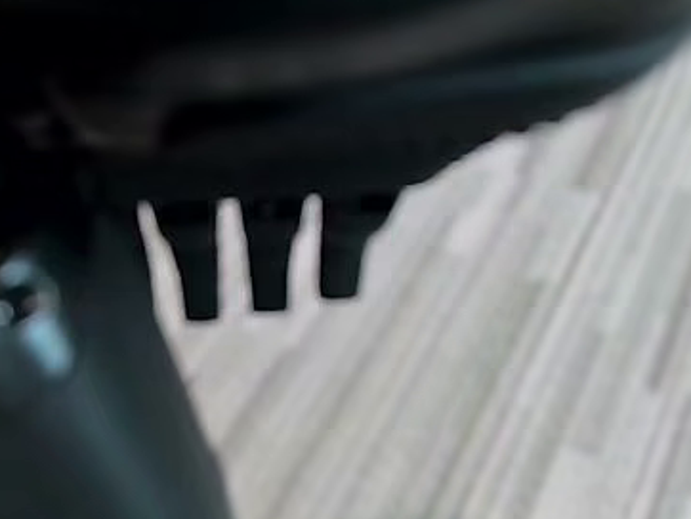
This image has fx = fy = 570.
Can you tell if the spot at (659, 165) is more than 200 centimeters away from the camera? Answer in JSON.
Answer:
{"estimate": false}
